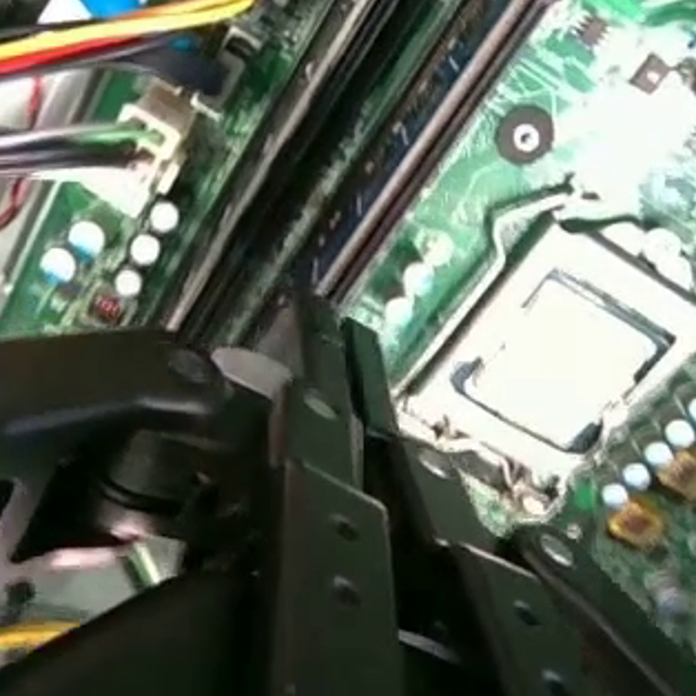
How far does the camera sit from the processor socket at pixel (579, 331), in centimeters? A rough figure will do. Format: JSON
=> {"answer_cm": 20}
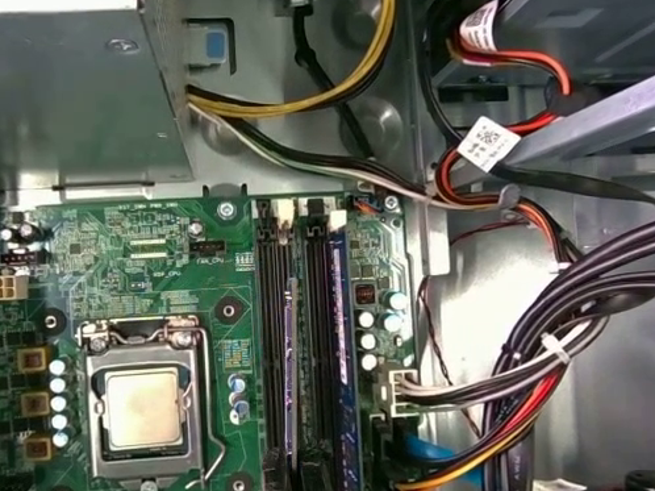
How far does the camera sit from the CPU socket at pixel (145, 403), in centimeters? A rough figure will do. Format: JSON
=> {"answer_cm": 22}
